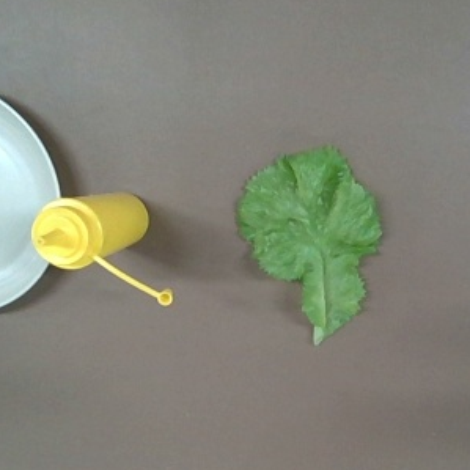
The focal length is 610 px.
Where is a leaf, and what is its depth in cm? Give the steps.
Pixel: (308, 220)
Edges: (270, 167), (363, 296)
Apparent size = √((363 − 270)² + (296 − 167)²) = 159 px
Real size ≈ 13.7 cm
Distance = focal length × real size ÷ apparent size = 610 × 13.7 ÷ 159 = 52.6 cm
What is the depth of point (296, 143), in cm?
52.2
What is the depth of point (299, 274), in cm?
52.2
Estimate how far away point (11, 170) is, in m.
0.528
